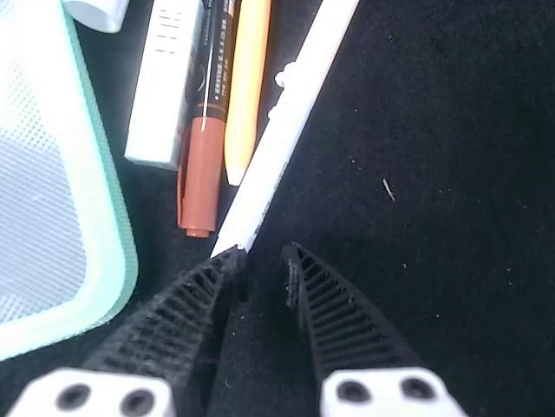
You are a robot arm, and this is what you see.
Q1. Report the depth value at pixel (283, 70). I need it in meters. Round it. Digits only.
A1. 0.15

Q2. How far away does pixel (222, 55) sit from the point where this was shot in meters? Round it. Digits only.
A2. 0.14

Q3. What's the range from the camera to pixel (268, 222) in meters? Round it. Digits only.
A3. 0.14

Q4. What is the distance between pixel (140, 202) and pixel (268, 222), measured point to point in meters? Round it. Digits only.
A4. 0.05

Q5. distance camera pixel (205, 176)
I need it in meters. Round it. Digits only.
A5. 0.14

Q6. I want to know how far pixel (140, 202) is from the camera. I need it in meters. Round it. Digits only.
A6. 0.14

